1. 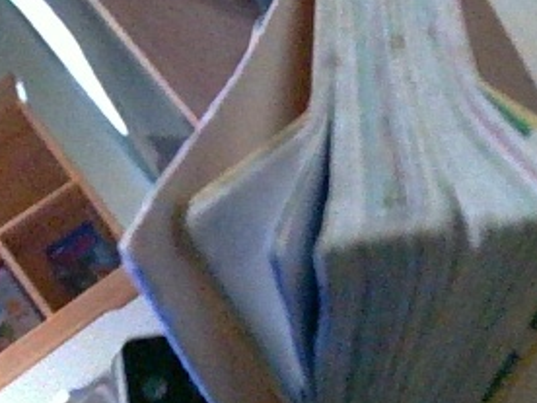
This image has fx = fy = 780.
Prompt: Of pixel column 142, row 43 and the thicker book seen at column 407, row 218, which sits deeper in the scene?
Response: pixel column 142, row 43

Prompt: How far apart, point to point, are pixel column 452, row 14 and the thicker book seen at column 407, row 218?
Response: 22 mm

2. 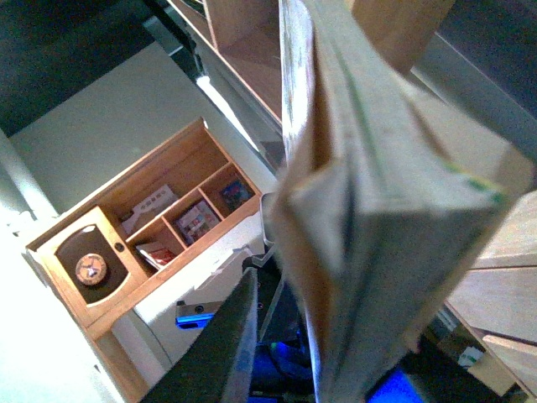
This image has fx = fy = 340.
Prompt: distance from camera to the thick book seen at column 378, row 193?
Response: 60 mm

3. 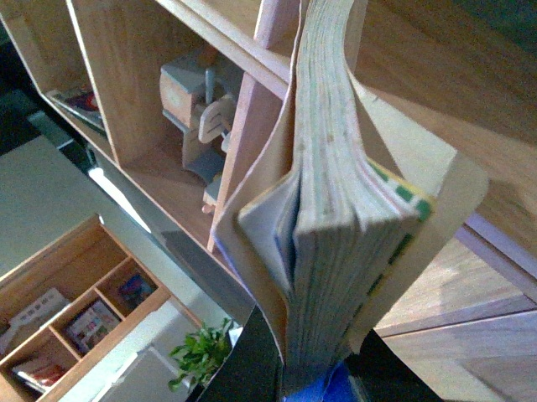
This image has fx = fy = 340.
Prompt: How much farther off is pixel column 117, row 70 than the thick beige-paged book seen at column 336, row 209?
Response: 562 mm

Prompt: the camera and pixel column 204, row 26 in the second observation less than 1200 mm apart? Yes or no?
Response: yes

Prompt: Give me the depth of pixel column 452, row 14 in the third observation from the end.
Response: 70 mm

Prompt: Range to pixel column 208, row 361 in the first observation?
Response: 66 mm

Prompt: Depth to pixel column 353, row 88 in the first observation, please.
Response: 66 mm

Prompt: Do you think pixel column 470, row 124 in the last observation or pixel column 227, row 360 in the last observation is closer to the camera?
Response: pixel column 227, row 360 in the last observation

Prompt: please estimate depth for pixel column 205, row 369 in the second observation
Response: 63 mm

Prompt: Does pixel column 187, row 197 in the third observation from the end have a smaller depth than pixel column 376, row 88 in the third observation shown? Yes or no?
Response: yes

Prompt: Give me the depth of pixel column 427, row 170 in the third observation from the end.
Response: 61 mm

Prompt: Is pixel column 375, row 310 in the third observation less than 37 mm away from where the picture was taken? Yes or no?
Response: no

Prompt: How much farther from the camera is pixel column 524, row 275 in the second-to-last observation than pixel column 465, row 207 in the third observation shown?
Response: 332 mm

